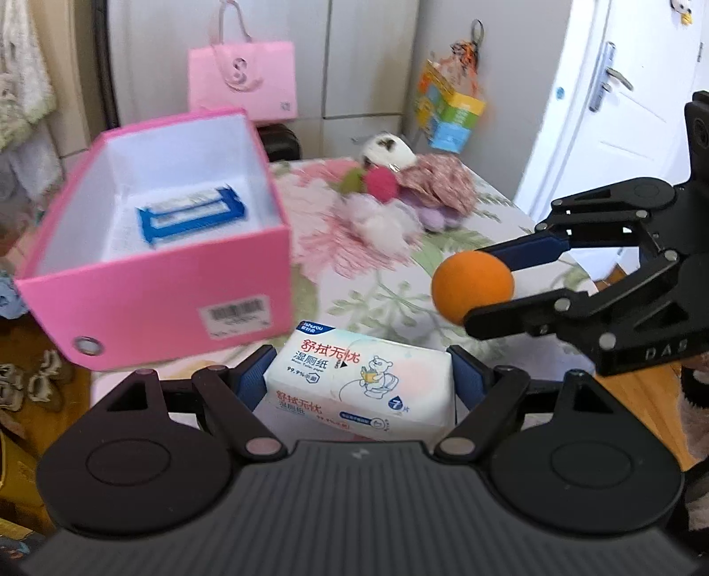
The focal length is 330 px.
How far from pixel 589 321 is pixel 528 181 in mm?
819

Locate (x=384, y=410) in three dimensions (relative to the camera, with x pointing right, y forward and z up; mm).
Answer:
(10, 117, -51)

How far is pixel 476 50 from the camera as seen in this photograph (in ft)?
2.551

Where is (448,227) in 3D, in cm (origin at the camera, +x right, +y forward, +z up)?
(11.5, 41.2, 6.0)

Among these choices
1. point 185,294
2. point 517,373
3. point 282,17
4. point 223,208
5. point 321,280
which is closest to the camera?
point 517,373

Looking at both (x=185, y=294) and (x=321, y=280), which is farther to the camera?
(x=321, y=280)

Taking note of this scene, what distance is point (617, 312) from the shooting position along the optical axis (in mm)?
104

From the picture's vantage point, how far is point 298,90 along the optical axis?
38.60 inches

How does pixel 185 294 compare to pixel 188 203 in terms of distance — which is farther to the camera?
pixel 188 203

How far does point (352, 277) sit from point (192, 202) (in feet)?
0.704

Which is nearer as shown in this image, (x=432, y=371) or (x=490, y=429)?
(x=490, y=429)

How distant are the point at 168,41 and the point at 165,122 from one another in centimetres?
65.9

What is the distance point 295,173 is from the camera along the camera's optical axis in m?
0.468

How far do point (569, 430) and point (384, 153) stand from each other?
41.5 cm

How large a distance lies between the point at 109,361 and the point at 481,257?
277 mm

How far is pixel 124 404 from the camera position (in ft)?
0.233

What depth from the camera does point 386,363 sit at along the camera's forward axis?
0.135 meters

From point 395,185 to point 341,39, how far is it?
0.871 metres

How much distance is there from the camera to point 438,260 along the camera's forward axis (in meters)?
0.363

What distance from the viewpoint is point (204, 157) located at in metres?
0.394

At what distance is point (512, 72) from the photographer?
2.277 feet

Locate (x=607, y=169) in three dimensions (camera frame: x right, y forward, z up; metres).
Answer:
(0.836, 0.836, 0.351)

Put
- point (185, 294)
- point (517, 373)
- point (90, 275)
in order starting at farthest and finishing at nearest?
1. point (185, 294)
2. point (90, 275)
3. point (517, 373)
